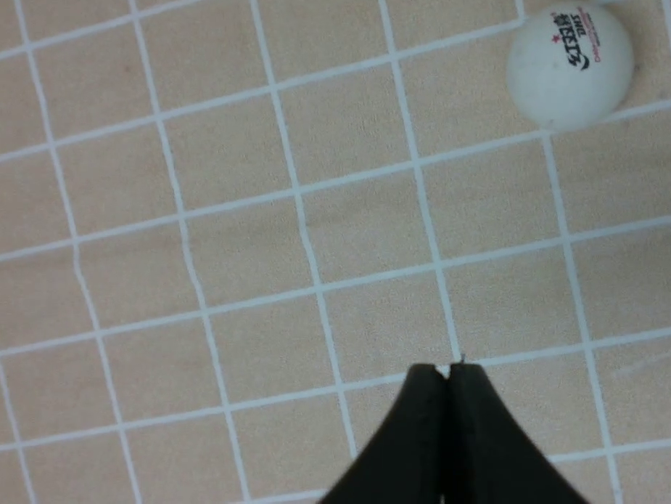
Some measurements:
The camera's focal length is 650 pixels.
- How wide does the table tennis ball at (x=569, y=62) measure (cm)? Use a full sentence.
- Side to side, the width of the table tennis ball at (x=569, y=62) is about 4 cm.
